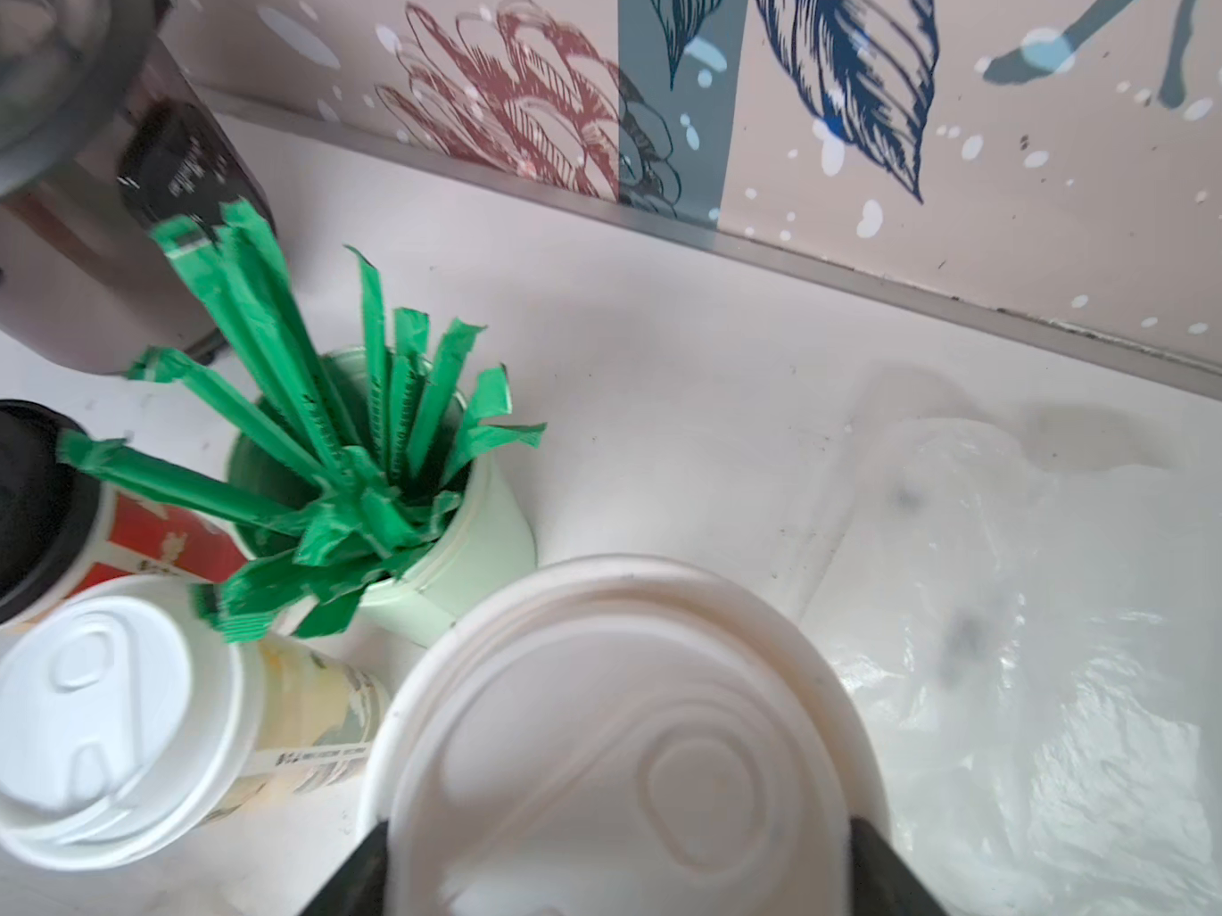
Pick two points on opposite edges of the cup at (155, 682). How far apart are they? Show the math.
Real size: about 8.4 cm
Opposite edges: (116, 579), (208, 820)
Apparent size = sqrt((208 - 116)^2 + (820 - 579)^2) = 258 px
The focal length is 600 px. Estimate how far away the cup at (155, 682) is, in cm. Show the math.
Depth = focal length * real size / apparent size = 600 * 8.4 / 258 = 19.5 cm
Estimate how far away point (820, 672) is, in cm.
9.7
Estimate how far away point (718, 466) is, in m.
0.412
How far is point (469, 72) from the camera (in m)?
0.466
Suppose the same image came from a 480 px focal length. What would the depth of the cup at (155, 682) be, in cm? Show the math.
Depth = focal length * real size / apparent size = 480 * 8.4 / 258 = 15.6 cm
